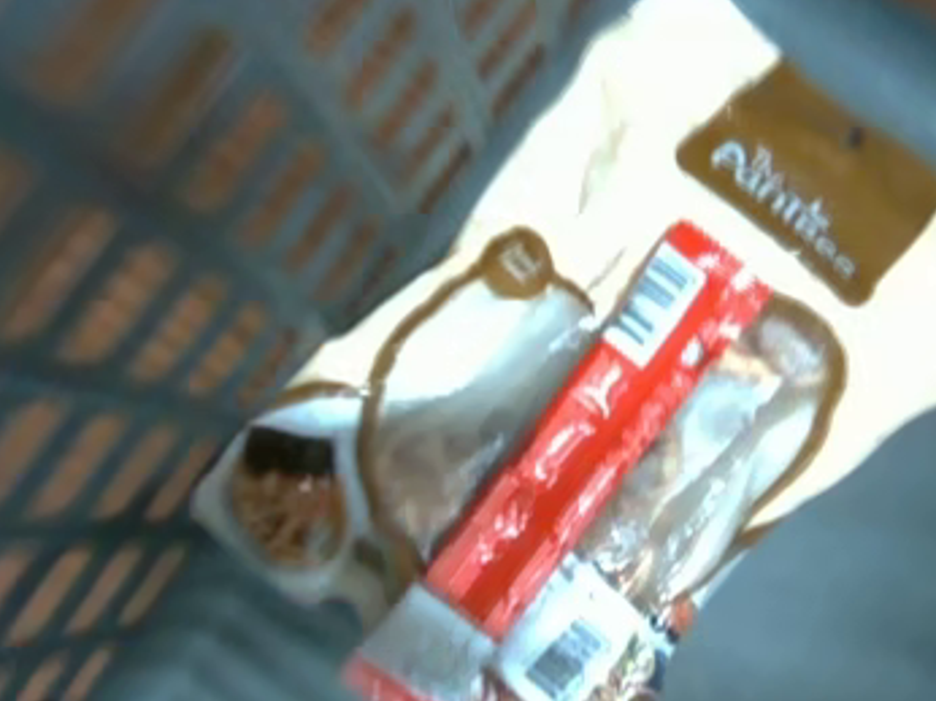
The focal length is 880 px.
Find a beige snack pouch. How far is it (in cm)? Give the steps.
Position in the image: (693, 139)
Opposite edges: (392, 651), (868, 126)
Size in the image = √((868 − 392)² + (651 − 126)²) = 709 px
True size ≈ 21.2 cm
Distance = focal length × true size / size in the image = 880 × 21.2 / 709 = 26.3 cm
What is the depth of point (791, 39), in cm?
27.4
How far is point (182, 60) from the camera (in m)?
0.141
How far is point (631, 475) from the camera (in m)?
0.247
